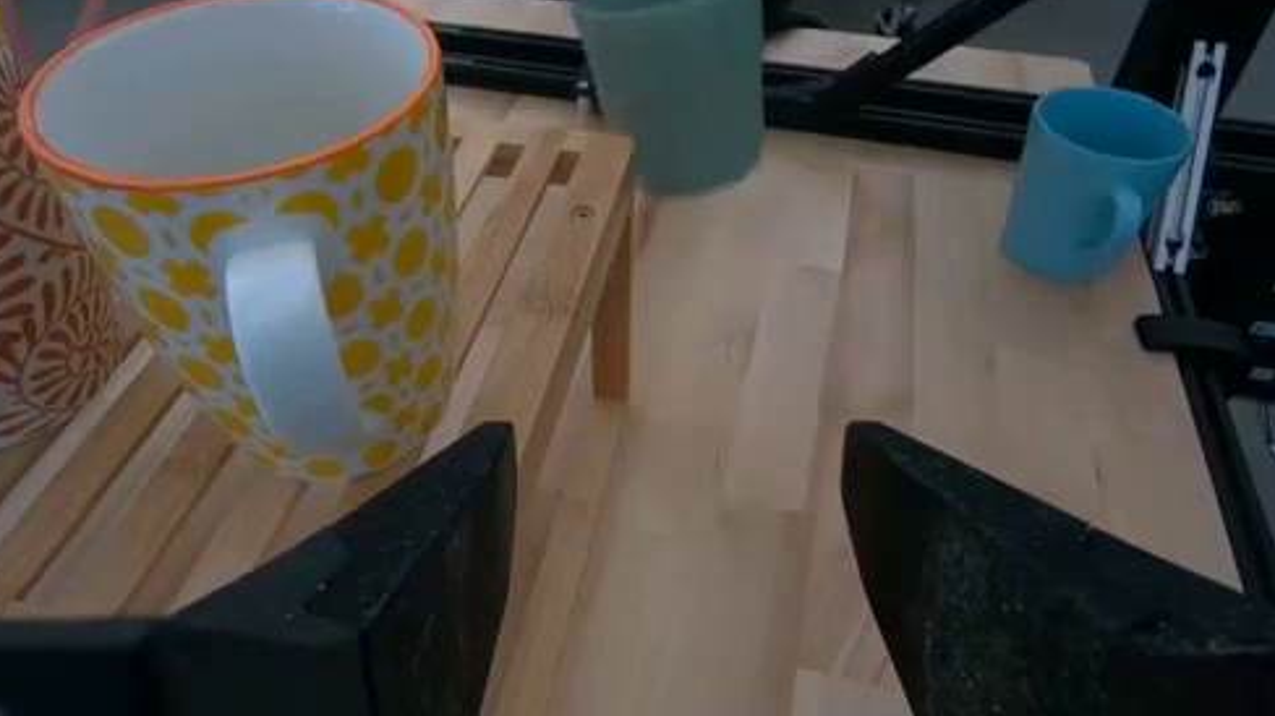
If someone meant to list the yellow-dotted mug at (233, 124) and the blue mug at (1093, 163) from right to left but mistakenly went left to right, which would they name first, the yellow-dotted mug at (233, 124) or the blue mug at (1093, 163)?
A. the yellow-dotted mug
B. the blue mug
A
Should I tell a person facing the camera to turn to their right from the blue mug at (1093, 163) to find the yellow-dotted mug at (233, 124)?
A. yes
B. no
A
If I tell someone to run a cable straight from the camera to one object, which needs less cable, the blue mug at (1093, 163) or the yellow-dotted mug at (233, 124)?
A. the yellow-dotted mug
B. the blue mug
A
